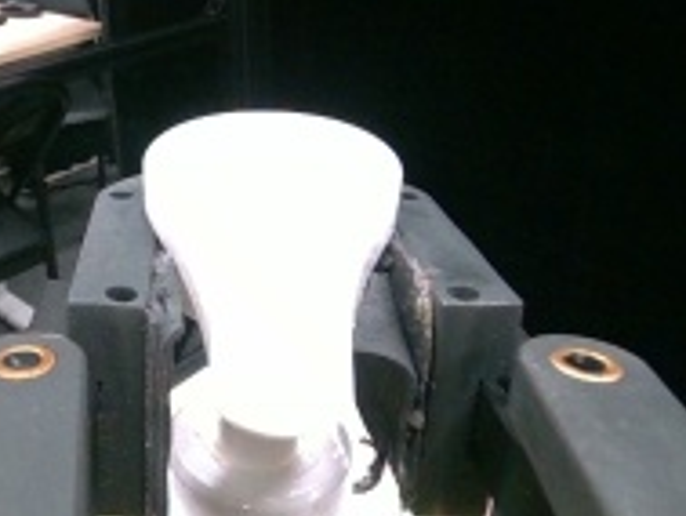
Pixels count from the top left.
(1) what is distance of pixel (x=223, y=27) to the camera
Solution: 4.9 feet.
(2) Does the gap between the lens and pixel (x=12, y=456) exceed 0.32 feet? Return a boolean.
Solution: False
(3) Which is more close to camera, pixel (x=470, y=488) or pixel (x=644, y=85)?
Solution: Pixel (x=470, y=488).
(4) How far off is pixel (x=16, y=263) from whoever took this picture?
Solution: 4.4 feet.
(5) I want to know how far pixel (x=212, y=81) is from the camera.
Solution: 5.1 feet.
